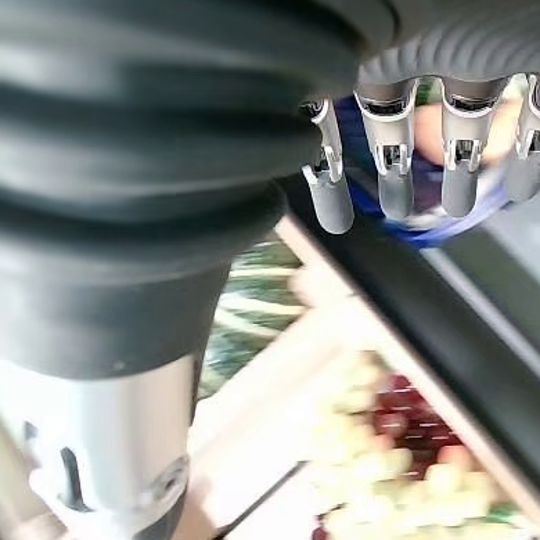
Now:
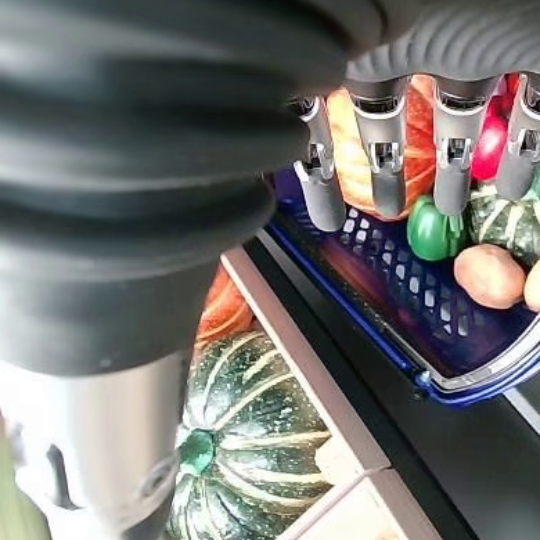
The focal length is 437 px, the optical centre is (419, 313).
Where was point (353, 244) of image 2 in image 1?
hidden
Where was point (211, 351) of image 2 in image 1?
hidden
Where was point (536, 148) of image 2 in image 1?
on the gripper
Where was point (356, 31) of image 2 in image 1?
on the gripper
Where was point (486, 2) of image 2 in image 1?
on the gripper
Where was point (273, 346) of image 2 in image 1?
hidden
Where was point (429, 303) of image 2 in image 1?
hidden
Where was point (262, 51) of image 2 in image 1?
on the gripper
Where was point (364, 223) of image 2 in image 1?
hidden
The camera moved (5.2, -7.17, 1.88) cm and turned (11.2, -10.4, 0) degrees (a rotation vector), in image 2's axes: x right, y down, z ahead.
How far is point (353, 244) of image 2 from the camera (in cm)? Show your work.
Match in image 1: hidden, so can't triangulate
Depth by eye ≈ 55.9 cm
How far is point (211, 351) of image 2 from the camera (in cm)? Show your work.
Match in image 1: hidden, so can't triangulate
Depth by eye ≈ 44.4 cm
